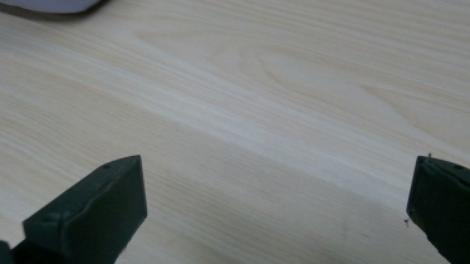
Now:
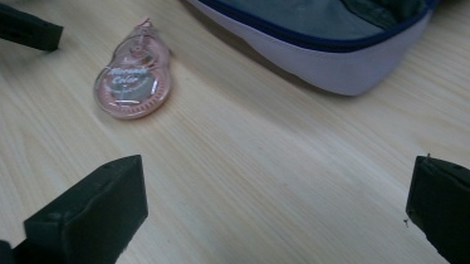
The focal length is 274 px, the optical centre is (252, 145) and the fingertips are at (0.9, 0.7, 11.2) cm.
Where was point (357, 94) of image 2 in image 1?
[83, 11]
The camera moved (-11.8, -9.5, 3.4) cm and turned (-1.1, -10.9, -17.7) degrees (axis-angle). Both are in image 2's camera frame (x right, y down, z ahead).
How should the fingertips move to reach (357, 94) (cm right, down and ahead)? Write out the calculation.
In image 1: (83, 11)
Lens distortion: small
Corrected for the turn = (83, 11) rotated by (1.1, 10.9, 17.7) degrees = (190, -19)
Shift in x = 190 - 357 = -167 px
Pixels from centre = 190 - 252 = -62 px
Depth = (focal length * move right - pixels from centre * move ahead) / shift = (274 * (-11.8) - (-62) * 3.4) / (-167) = (-3233.2 - (-210.8)) / (-167) = -3022.4 / (-167) = 18.1 cm
Right of the camera = (x - centre x) * depth / focal length = (357 - 252) * 18.1 / 274 = 6.9 cm
Down from the camera = (y - centre y) * depth / focal length = (94 - 145) * 18.1 / 274 = -3.4 cm
Offset = (right, down, depth) - fingertips = (6.9, -3.4, 18.1) - (0.9, 0.7, 11.2) = (6.0, -4.1, 6.9) cm
Between the fingers? no
